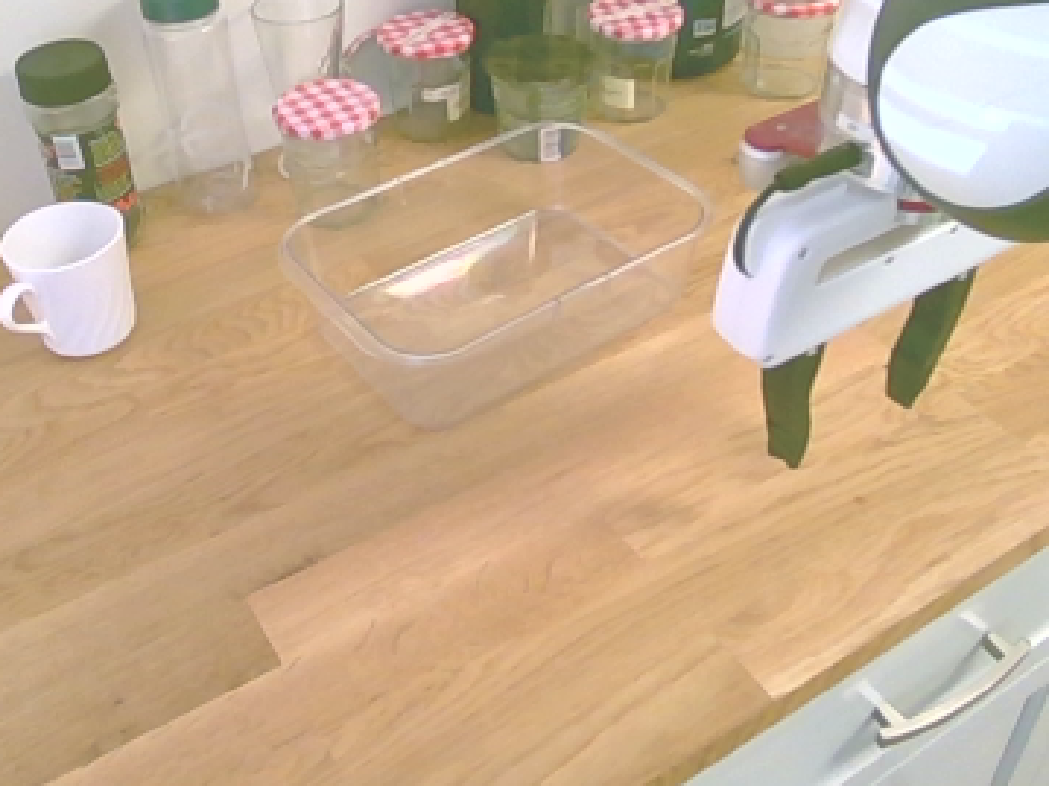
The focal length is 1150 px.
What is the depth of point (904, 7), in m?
0.379
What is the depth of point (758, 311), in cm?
51.2
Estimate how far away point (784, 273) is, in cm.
50.0
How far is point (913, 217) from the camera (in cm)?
51.9
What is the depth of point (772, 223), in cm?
50.1
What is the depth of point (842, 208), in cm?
50.2
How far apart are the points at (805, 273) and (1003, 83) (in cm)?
17.1
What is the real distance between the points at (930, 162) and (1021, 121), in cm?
3.4
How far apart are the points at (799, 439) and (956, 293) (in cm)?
11.3
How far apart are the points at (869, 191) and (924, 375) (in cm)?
16.5
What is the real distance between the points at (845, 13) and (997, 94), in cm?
16.1
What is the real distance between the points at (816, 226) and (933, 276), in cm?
10.7
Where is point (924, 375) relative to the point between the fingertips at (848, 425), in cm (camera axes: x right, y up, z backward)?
3.9, 2.8, 0.7
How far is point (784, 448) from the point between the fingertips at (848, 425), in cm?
4.9
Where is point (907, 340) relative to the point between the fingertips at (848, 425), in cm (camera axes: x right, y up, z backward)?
3.0, 4.7, 0.4
